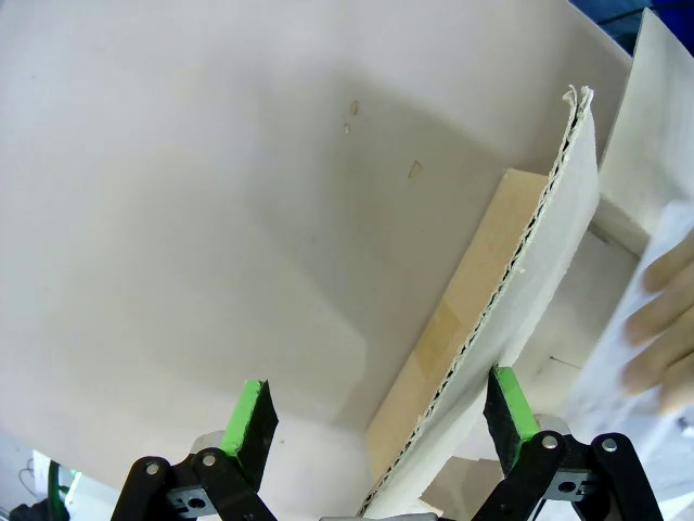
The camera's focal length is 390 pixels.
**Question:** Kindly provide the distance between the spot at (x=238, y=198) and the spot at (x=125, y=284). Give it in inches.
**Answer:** Around 4.1 inches.

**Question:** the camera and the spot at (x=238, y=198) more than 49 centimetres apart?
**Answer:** No.

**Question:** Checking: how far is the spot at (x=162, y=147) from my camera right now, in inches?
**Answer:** Around 9.1 inches.

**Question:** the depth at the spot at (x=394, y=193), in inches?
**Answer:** Around 9.3 inches.

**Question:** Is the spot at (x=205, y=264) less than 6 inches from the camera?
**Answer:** No.

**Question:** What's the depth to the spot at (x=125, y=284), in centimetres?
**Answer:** Around 24.7 centimetres.

